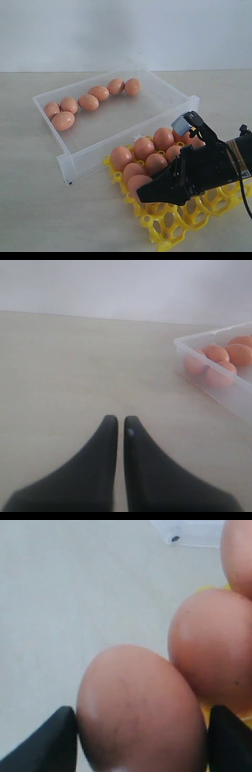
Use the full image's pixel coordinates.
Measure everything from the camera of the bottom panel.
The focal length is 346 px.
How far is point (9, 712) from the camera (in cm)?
27.8
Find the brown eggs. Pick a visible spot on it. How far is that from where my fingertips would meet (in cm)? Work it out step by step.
Where the fingertips would meet: pixel (144, 729), depth ~ 12.0 cm
Brown eggs: pixel (225, 648), depth ~ 12.0 cm
Forward = object depth - fingertip depth = 12.0 - 12.0 = 0.0 cm
Right of the fingertips ~ 2.8 cm
Down from the fingertips ~ -2.8 cm
Straight-line distance = sqrt(forward**2 + right**2 + down**2) = sqrt(0.0**2 + 2.8**2 + (-2.8)**2) = 4.0 cm
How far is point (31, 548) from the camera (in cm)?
37.9
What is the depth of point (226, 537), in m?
0.144
